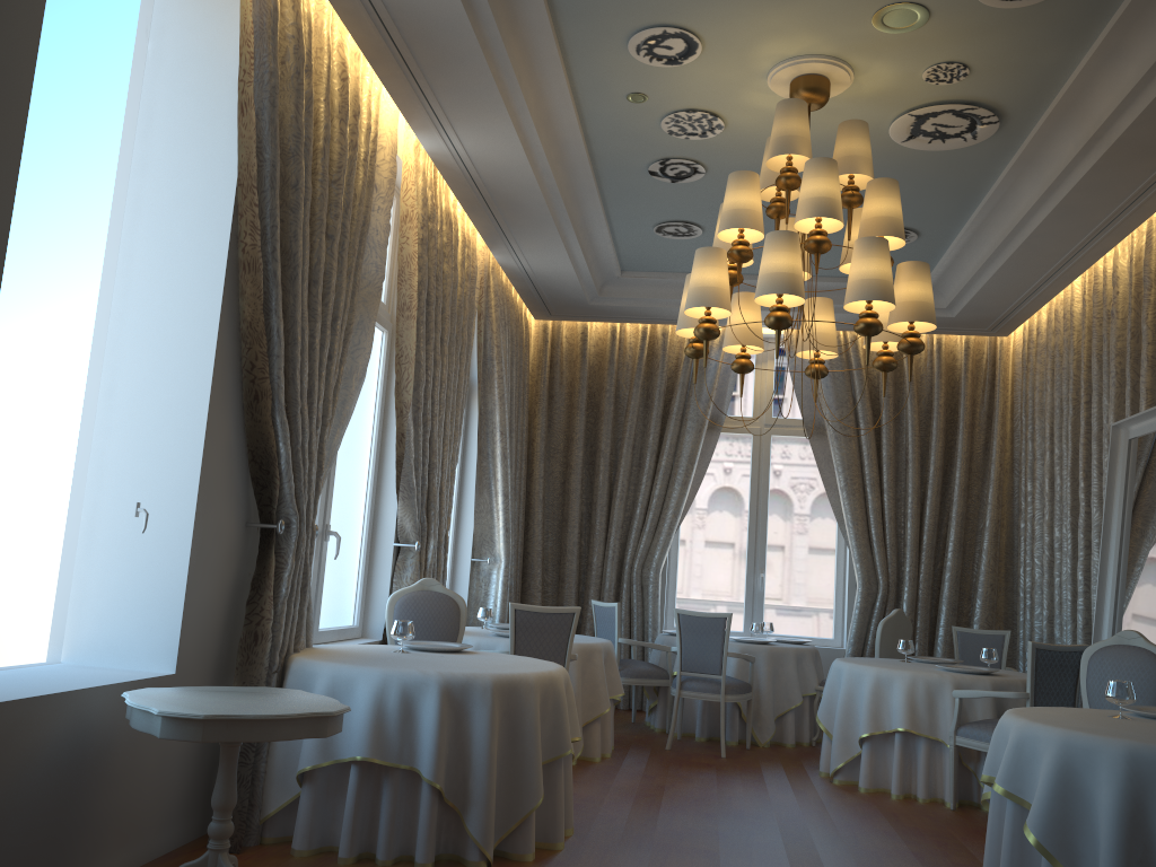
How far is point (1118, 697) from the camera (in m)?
4.521
